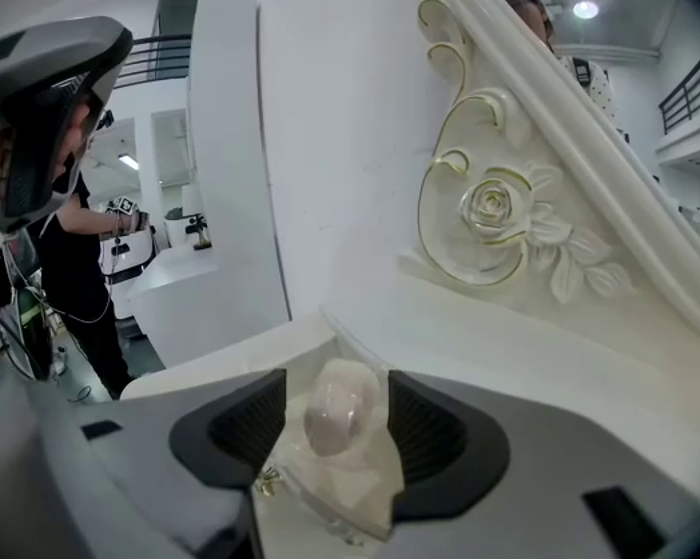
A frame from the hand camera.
Let me know the depth of the rose carving seen at (494, 212). Report lengths in meters. Roughly is fine.
~0.14 m.
Pixel (174, 134) — depth, in meters? Roughly is fine.
~2.09 m.
is pixel (182, 327) closer than 1 m to the camera
Write 1 for yes and 0 for no.
1
If you stretched a string from pixel (442, 135) straight to the rose carving seen at (494, 212), how long would it be, in meters? Roughly is fine.
~0.09 m.
Determine whether pixel (442, 135) is located at a distance greater than 0.3 m from the camera. Write 1 for yes and 0 for no.
0
Which is closer: pixel (317, 200), pixel (454, 123)?
Pixel (454, 123).
